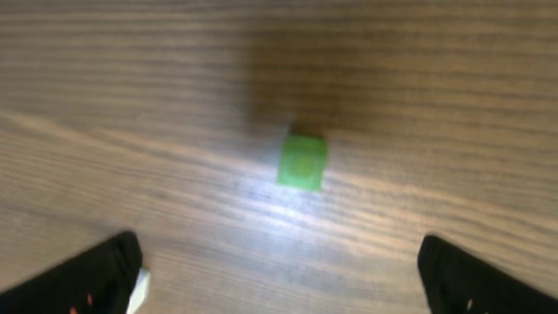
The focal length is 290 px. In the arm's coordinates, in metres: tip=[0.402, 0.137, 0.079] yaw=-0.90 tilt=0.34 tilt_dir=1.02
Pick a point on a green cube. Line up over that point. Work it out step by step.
Green cube: pixel (302, 161)
Going straight down, the gripper lands at: (293, 191)
Error right in the picture ≈ 0.004 m
Error up in the picture ≈ 0.018 m
Picture right, in the arm's axes = (cos(yaw), sin(yaw)) = (cos(-0.90), sin(-0.90)) = (0.622, -0.783)
Picture up, in the arm's axes = (-sin(yaw), cos(yaw)) = (0.783, 0.622)
Move = error right × picture right + error up × picture up = 0.004 × (0.622, -0.783) + 0.018 × (0.783, 0.622) = (0.017, 0.008) m
New position = tip + move = (0.402, 0.137) + (0.017, 0.008) = (0.419, 0.145) m
Distance to move = √(0.017² + 0.008²) = 0.019 m
Lined up to begin with (within 0.02 m)? 0.019 < 0.02, so yes
